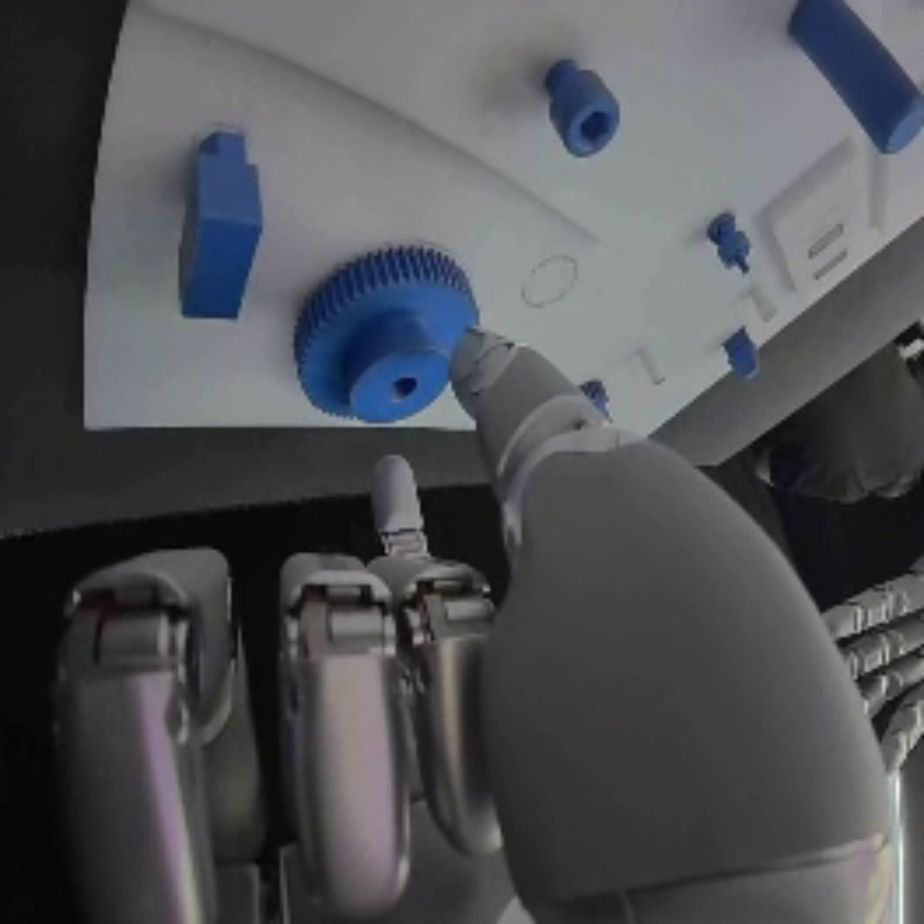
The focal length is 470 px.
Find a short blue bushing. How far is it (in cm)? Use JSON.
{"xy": [582, 110], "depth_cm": 7.4}
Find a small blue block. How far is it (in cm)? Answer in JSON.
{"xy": [222, 225], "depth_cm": 6.5}
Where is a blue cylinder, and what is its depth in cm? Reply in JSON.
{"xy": [855, 64], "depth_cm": 7.2}
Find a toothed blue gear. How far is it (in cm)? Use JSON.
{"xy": [379, 334], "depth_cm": 12.2}
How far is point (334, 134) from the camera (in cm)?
8.3
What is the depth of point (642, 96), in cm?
9.3
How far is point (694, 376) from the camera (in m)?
0.312
